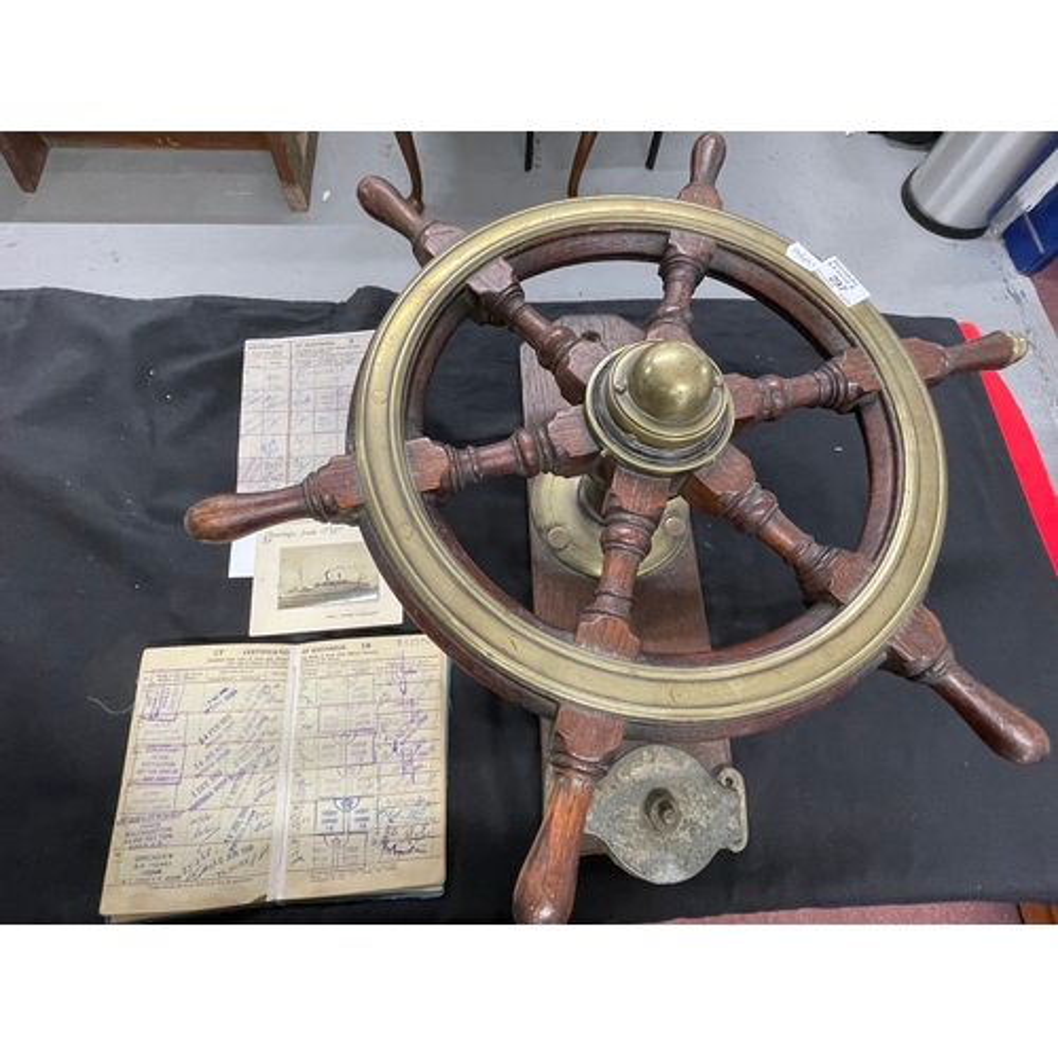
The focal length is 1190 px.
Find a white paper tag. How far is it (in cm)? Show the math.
Location: (830, 274)
Opposite edges: (788, 246), (868, 297)
Size in pixels = √((868 - 788)² + (297 - 246)²) = 95 px
Real size ≈ 5.3 cm
Depth = focal length · real size / size in pixels = 1190 · 5.3 / 95 = 66.4 cm
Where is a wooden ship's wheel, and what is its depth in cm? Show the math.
Location: (631, 515)
Opposite edges: (377, 178), (777, 718)
Size in pixels = √((777 - 377)² + (718 - 178)²) = 672 px
Real size ≈ 34.4 cm
Depth = focal length · real size / size in pixels = 1190 · 34.4 / 672 = 60.9 cm
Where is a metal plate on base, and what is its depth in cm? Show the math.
Location: (667, 813)
Opposite edges: (591, 811), (745, 817)
Size in pixels = √((745 - 591)² + (817 - 811)²) = 154 px
Real size ≈ 9.3 cm
Depth = focal length · real size / size in pixels = 1190 · 9.3 / 154 = 71.9 cm
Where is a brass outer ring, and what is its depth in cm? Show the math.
Location: (557, 652)
Opposite edges: (354, 394), (917, 602)
Size in pixels = √((917 - 354)² + (602 - 394)²) = 600 px
Real size ≈ 29.7 cm
Depth = focal length · real size / size in pixels = 1190 · 29.7 / 600 = 58.9 cm
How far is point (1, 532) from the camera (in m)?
0.88
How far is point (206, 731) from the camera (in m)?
0.82
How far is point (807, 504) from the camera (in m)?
0.92
